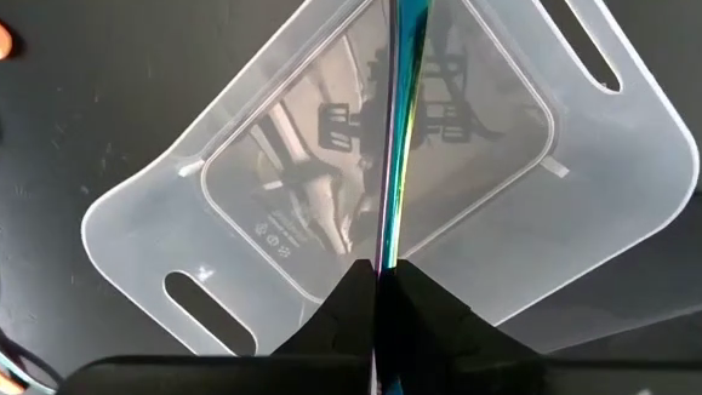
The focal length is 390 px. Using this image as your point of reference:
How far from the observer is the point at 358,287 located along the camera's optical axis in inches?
3.34

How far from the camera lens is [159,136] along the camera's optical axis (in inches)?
8.83

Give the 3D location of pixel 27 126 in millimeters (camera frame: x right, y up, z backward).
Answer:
(-193, 42, -228)

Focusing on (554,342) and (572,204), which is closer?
(572,204)

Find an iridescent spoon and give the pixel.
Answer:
(395, 130)

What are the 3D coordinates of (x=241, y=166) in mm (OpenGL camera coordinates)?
(-63, 18, -226)

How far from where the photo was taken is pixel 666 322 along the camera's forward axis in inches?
9.36

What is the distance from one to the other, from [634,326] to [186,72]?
303 millimetres

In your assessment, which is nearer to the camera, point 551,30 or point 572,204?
point 551,30

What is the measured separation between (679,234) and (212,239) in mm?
269

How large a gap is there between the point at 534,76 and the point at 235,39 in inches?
6.02

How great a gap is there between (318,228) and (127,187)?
0.119 metres

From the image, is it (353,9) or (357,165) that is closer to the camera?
(353,9)

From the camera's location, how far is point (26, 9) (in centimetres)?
20.7

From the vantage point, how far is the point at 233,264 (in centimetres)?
24.3

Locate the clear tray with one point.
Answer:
(314, 193)

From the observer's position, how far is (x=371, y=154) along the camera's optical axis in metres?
0.216

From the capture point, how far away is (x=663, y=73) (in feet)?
0.637

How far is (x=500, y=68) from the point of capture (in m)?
0.199
